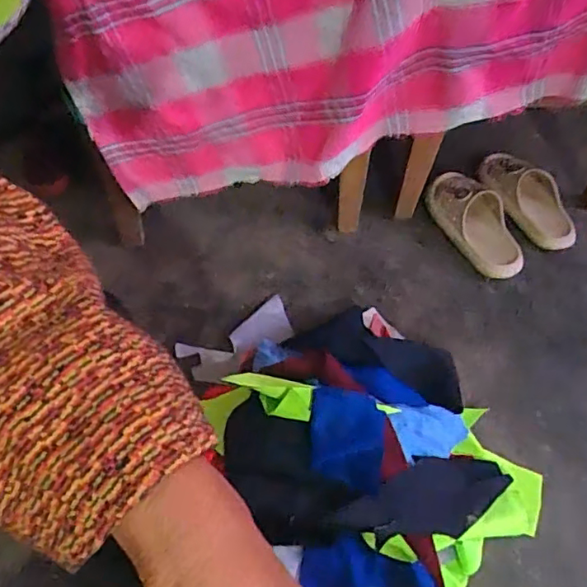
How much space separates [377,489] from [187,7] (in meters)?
0.553

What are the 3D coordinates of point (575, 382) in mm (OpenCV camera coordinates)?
(386, 122, 785)

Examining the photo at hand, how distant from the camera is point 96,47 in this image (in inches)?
25.68

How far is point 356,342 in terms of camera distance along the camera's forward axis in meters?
0.760

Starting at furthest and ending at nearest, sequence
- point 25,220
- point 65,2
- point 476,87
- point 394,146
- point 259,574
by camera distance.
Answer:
point 394,146 → point 476,87 → point 65,2 → point 25,220 → point 259,574

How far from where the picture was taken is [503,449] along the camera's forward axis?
2.390 feet

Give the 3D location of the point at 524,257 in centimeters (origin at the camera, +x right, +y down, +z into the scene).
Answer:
(36.8, -5.7, 91.5)

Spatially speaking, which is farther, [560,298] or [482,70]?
[560,298]

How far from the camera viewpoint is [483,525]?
0.635 m

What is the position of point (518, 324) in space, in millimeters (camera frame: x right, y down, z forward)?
(332, 46, 848)

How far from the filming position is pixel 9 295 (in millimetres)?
220

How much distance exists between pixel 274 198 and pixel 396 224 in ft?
0.687

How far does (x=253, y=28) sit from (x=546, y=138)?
2.568 feet

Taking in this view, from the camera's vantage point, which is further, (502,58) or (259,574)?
(502,58)

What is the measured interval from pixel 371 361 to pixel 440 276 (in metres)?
0.235

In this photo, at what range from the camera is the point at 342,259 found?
0.927 m

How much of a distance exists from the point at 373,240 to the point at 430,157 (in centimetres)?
15.8

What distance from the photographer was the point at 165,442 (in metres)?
0.200

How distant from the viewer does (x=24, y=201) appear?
256 millimetres

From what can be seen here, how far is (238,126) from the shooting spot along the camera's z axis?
2.437 feet

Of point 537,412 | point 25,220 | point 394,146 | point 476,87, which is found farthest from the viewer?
point 394,146

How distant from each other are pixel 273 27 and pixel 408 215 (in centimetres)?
42.0

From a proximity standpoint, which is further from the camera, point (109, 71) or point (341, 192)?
point (341, 192)
